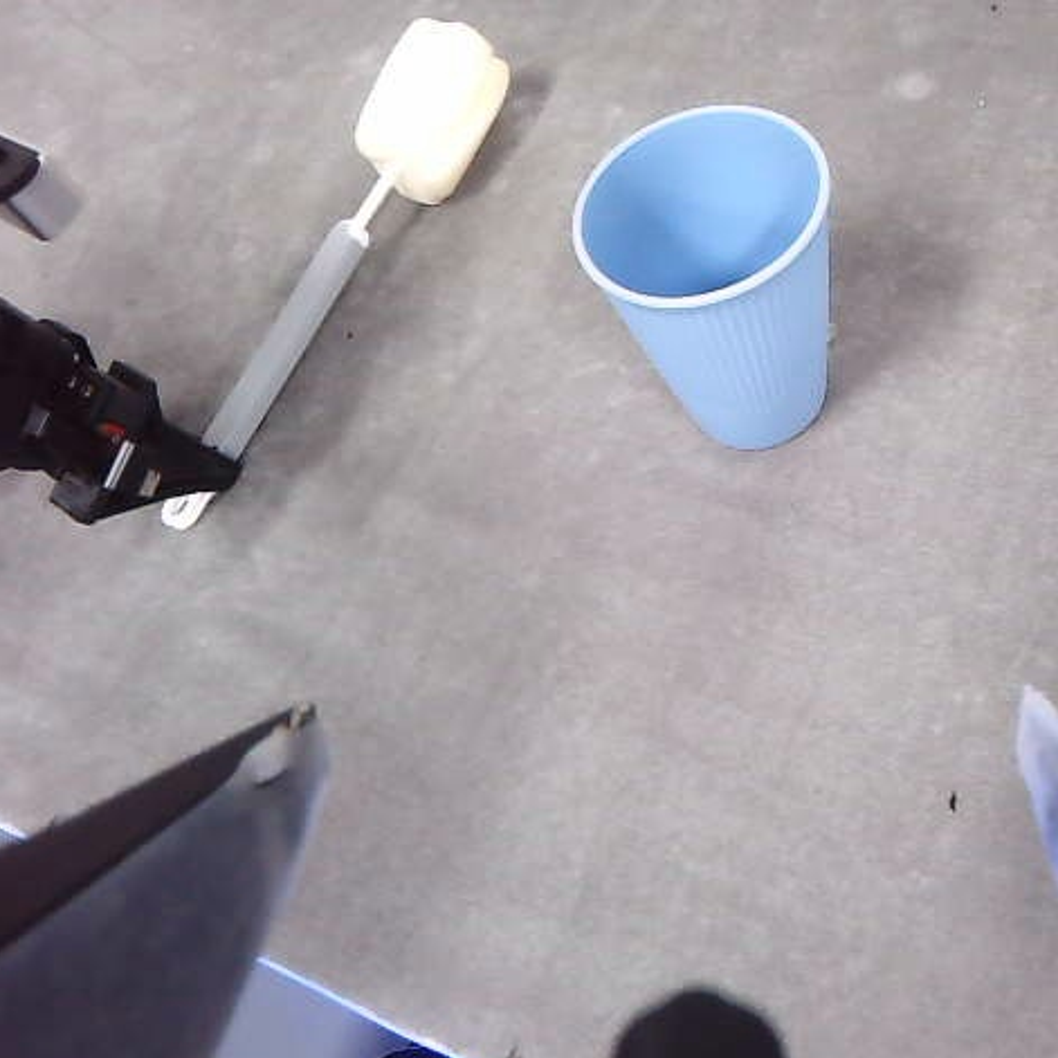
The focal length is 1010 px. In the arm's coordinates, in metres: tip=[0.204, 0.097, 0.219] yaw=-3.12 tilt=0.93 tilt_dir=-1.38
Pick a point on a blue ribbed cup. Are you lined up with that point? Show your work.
Blue ribbed cup: at (701, 230)
Going straight down, the gripper lands at: (825, 966)
Gap right in the picture ~ -0.023 m
Gap up in the picture ~ 0.238 m
Picture right, in the arm's axes = (cos(yaw), sin(yaw)) = (cos(-3.12), sin(-3.12)) = (-1.000, -0.022)
Picture up, in the arm's axes = (-sin(yaw), cos(yaw)) = (0.022, -1.000)
Move = gap right * picture right + gap up * picture up = -0.023 * (-1.000, -0.022) + 0.238 * (0.022, -1.000) = (0.028, -0.237) m
Target = tip + move = (0.204, 0.097) + (0.028, -0.237) = (0.232, -0.140) m
Distance to move = sqrt(0.028**2 + (-0.237)**2) = 0.239 m
Lined up (within 0.02 m)? 0.239 >= 0.02, so no
